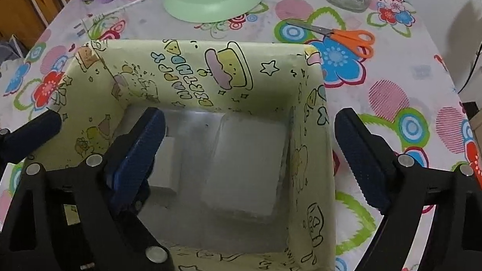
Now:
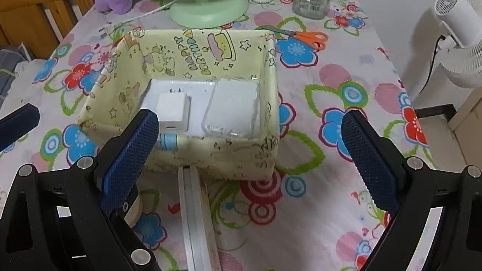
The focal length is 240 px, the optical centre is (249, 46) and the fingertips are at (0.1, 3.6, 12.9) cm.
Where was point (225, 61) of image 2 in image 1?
[235, 90]
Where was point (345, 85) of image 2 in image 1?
[402, 115]
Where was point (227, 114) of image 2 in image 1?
[239, 178]
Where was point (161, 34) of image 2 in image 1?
[131, 47]
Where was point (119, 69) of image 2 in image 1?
[72, 105]
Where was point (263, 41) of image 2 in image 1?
[301, 63]
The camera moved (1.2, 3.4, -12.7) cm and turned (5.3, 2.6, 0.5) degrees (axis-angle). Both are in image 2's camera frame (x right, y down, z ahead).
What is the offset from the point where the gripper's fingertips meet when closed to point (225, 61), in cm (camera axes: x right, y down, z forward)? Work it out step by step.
Match in image 1: (235, 90)
Lens distortion: small
Corrected for the turn = (235, 90) rotated by (-5.3, -2.6, -0.5) degrees = (224, 114)
Disparity in y = 114 − 61 = 53 px
Pixels from centre = 114 − 46 = 68 px
Depth = (focal length × move down − pixels from centre × move ahead) / disparity = (240 × 3.4 − 68 × (-12.7)) / 53 = (816 − (-863.6)) / 53 = 1679.6 / 53 = 31.7 cm
Right of the camera = (x − centre x) × depth / focal length = (225 − 249) × 31.7 / 240 = -3.2 cm
Down from the camera = (y − centre y) × depth / focal length = (61 − 46) × 31.7 / 240 = 2.0 cm
Offset = (right, down, depth) − fingertips = (-3.2, 2.0, 31.7) − (0.1, 3.6, 12.9) = (-3.3, -1.6, 18.8) cm
Between the fingers? no
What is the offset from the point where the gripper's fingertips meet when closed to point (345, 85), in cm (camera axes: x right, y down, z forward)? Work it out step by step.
Match in image 1: (402, 115)
Lens distortion: too large to triangulate
Estimated depth ≈ 34.4 cm
Right of the camera ≈ 14.8 cm
Down from the camera ≈ 6.1 cm
Offset = (right, down, depth) − fingertips = (14.8, 6.1, 34.4) − (0.1, 3.6, 12.9) = (14.7, 2.5, 21.5) cm
Between the fingers? no
